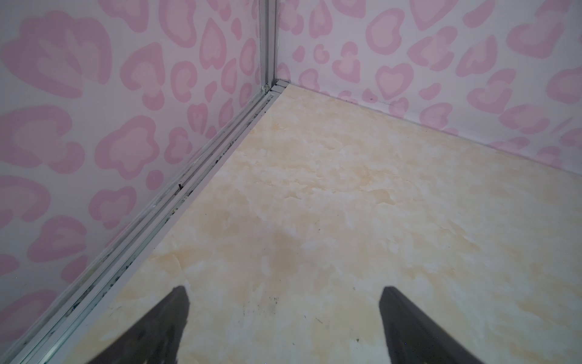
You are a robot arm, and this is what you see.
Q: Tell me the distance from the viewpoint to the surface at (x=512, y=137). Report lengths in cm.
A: 42.2
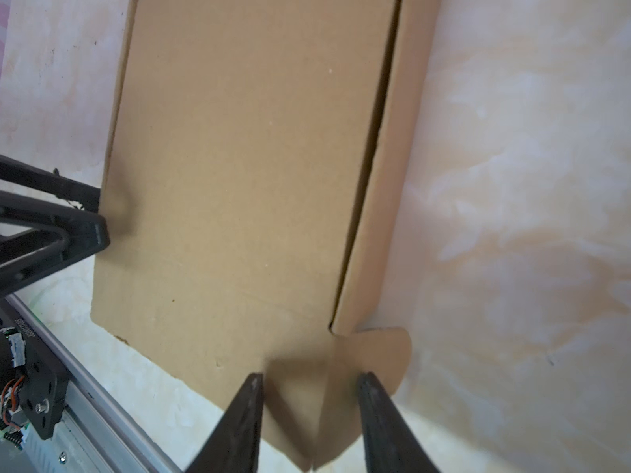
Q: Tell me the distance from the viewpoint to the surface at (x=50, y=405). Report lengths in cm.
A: 25.2
